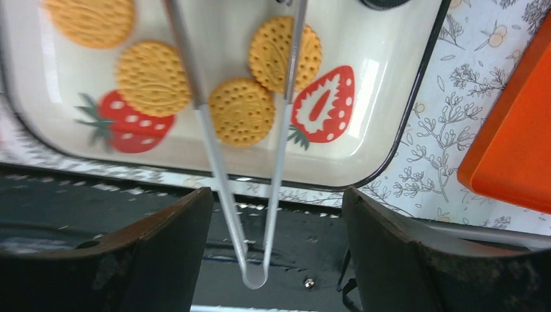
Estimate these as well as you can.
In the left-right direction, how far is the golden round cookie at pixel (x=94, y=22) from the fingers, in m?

0.108 metres left, more or less.

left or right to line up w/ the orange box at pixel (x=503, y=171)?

The answer is right.

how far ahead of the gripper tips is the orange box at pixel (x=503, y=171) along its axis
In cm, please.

Around 7.0 centimetres forward.

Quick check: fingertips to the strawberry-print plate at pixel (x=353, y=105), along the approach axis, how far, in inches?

The strawberry-print plate at pixel (x=353, y=105): 3.3 inches.

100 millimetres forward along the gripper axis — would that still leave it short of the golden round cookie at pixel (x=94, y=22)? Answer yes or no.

no

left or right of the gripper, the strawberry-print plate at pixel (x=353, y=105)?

My answer: right.

